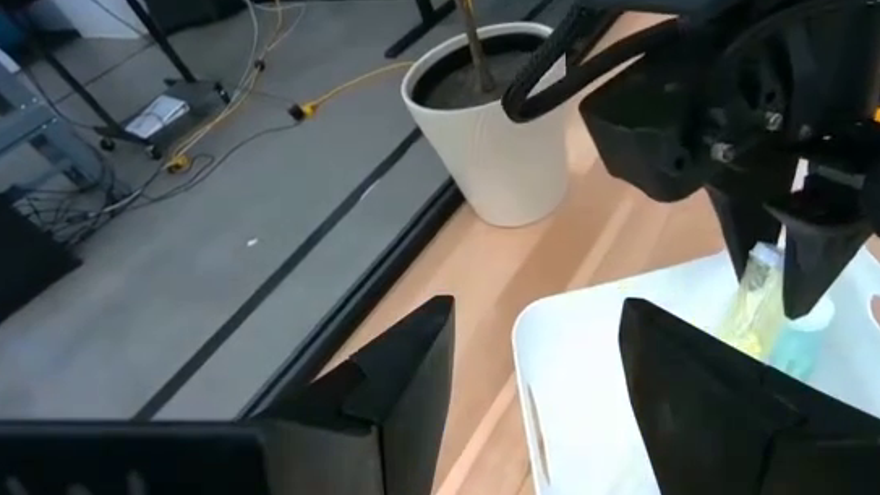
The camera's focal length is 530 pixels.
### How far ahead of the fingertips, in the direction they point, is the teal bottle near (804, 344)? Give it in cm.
15.7 centimetres

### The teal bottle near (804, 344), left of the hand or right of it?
right

